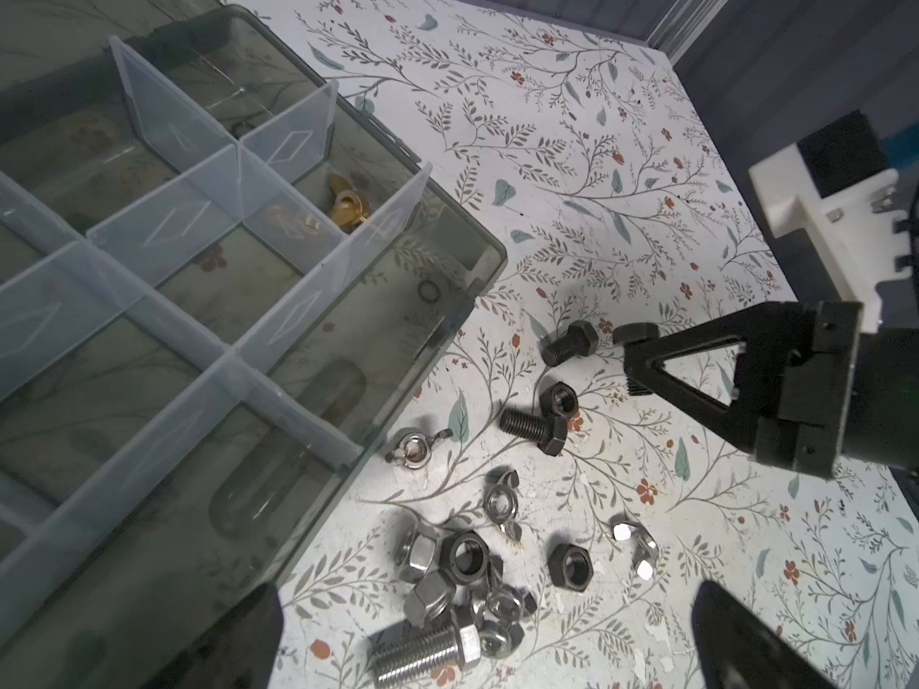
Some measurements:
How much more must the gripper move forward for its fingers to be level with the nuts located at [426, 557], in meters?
0.077
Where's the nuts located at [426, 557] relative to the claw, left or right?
left
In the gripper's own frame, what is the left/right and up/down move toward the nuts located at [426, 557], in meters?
left by 0.028, down by 0.077
